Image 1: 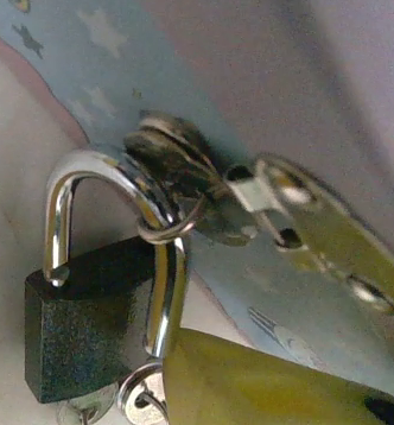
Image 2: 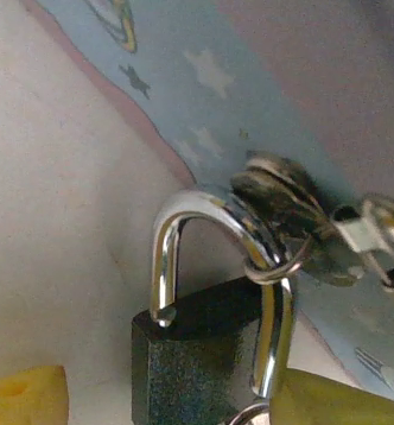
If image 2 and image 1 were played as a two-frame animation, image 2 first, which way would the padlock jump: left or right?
left
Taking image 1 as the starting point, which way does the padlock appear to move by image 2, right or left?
right
